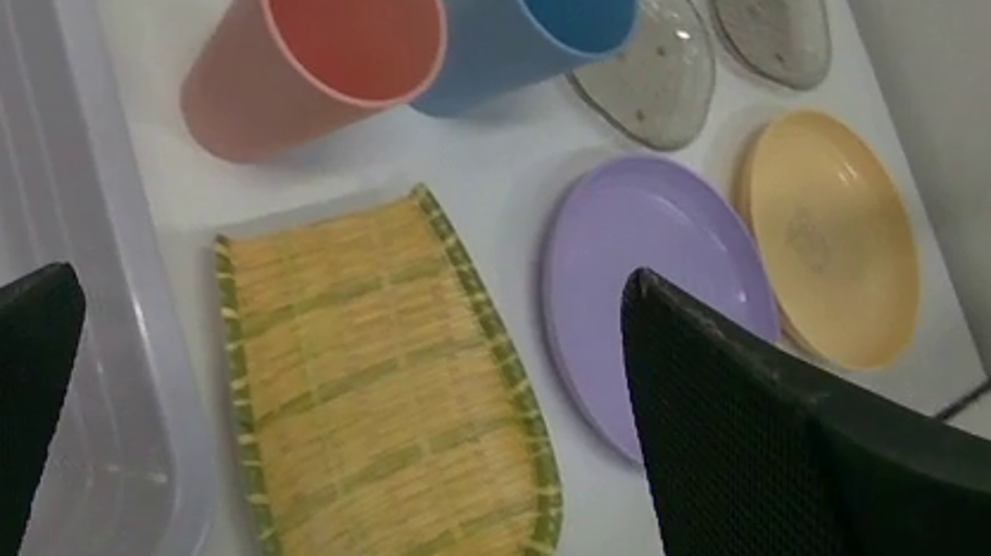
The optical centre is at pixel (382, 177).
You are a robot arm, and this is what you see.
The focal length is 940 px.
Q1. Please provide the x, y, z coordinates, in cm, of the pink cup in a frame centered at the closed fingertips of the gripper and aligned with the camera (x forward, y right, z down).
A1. (30.7, -2.2, -8.7)

